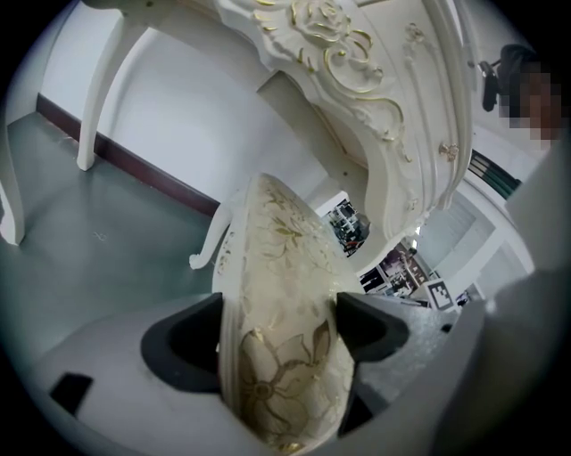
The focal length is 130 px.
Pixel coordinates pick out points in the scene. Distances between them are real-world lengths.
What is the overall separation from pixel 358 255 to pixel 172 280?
0.59 meters

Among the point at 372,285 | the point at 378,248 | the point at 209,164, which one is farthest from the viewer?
the point at 372,285

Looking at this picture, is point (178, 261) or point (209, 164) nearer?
point (178, 261)

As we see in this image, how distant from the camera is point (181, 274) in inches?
15.08

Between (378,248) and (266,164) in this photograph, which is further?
(266,164)

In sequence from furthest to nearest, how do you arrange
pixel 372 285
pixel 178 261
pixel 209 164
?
pixel 372 285, pixel 209 164, pixel 178 261

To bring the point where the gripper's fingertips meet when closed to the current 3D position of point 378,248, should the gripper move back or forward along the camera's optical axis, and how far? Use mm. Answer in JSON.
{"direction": "forward", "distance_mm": 214}

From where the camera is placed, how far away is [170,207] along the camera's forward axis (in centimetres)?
48.5

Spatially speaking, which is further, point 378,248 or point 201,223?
point 201,223

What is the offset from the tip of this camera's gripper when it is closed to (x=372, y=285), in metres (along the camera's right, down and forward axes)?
(2.042, 1.291, 2.567)

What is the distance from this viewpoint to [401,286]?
244.0 cm

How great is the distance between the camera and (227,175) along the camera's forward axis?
0.53m

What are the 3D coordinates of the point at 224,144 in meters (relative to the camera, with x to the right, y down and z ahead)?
(-0.227, -0.316, 0.438)

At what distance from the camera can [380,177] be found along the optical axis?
0.15m

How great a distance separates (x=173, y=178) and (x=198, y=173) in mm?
117

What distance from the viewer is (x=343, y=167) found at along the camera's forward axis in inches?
18.80

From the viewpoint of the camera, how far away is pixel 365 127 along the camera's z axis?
0.10m

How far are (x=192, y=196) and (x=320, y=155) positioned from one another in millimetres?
575

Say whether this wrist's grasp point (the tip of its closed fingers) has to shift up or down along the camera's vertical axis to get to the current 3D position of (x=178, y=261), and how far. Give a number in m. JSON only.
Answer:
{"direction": "down", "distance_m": 0.067}

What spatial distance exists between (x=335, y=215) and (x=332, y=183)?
6.26 m

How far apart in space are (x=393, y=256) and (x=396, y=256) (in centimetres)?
7.4

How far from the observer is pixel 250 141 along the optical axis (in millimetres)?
453

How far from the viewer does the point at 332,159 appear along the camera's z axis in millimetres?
475

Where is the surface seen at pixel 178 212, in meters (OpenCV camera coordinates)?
(-0.468, -0.069, 0.508)

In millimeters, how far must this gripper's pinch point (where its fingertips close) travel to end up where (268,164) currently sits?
538

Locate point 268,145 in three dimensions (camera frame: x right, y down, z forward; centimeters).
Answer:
(-6.0, -32.4, 47.9)

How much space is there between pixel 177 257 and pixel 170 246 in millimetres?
53
